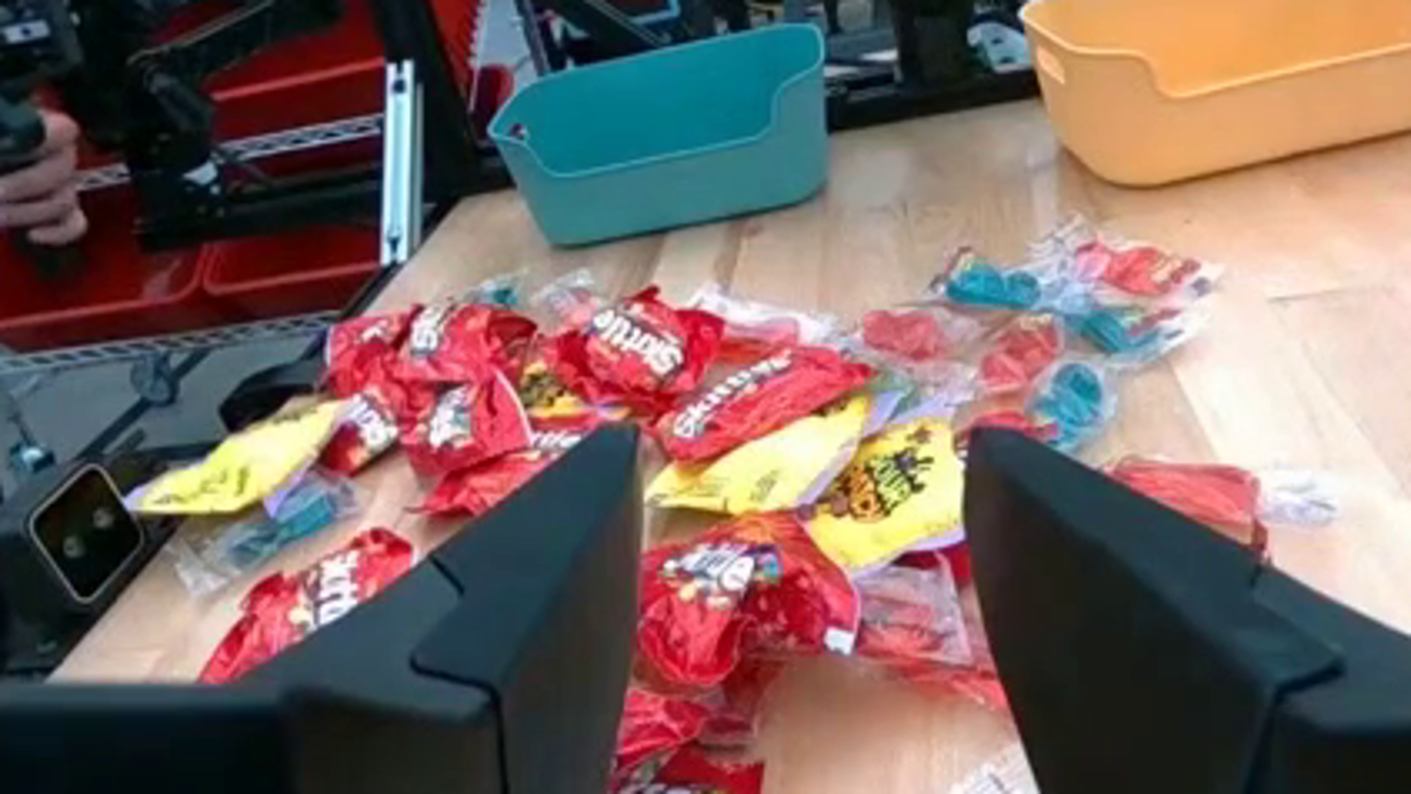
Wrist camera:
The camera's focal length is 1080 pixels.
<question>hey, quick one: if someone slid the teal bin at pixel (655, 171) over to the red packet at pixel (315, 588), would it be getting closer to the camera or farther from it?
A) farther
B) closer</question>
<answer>B</answer>
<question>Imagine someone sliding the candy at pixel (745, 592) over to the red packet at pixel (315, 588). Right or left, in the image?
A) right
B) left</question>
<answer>B</answer>
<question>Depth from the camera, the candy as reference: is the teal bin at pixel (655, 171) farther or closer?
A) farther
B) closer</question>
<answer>A</answer>
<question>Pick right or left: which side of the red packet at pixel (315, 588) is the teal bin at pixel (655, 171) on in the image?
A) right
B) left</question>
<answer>A</answer>
